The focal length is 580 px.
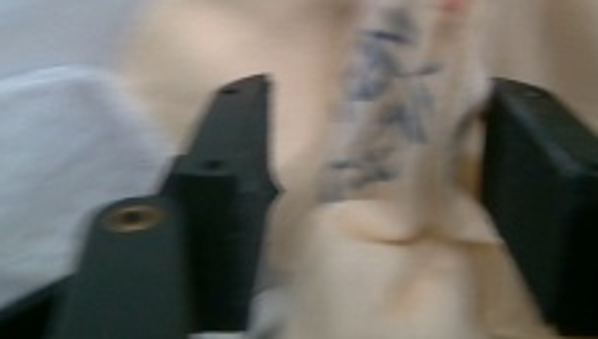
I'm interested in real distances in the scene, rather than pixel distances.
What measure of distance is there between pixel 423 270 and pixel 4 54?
12.6 cm

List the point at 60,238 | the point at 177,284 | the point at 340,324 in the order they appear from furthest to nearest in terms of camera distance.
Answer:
the point at 60,238
the point at 340,324
the point at 177,284

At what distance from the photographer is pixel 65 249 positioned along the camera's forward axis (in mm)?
140

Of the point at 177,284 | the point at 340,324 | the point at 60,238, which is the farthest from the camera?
the point at 60,238

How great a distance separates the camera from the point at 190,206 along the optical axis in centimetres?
7.9

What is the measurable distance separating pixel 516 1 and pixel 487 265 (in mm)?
54

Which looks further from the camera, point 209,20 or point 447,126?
point 209,20

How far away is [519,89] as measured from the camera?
0.098 m

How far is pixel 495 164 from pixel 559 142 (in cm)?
1.8

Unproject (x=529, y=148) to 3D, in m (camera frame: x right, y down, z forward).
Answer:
(0.034, -0.003, 0.083)

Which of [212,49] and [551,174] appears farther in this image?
[212,49]

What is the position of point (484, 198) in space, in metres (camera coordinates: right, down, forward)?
(0.033, 0.005, 0.102)

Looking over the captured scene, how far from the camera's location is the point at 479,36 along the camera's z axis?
0.355ft

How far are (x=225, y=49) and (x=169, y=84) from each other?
0.061 ft

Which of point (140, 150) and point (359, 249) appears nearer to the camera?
point (359, 249)

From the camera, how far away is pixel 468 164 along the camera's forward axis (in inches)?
4.27

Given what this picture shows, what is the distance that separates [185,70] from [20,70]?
4.5 centimetres

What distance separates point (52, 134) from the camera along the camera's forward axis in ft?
0.498

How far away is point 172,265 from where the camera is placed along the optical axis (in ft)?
0.211

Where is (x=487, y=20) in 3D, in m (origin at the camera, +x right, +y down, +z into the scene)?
(0.037, -0.029, 0.110)

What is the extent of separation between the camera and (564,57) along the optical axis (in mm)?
128

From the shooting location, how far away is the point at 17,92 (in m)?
0.155

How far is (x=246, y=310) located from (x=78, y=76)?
4.03 inches
